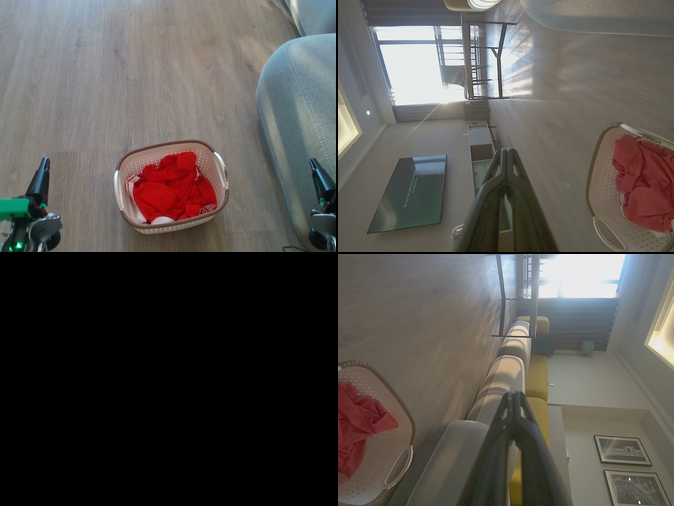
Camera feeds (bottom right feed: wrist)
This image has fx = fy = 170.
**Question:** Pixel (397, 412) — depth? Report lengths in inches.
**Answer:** about 18.9 inches

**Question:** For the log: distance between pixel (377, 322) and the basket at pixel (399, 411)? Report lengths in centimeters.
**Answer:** about 29.3 centimeters

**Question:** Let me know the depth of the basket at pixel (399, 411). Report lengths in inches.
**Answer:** about 18.9 inches

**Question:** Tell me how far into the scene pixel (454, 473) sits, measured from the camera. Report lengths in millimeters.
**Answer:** about 603 millimeters

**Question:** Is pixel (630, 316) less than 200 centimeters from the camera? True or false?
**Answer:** false

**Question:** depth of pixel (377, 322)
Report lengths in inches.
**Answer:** about 21.3 inches

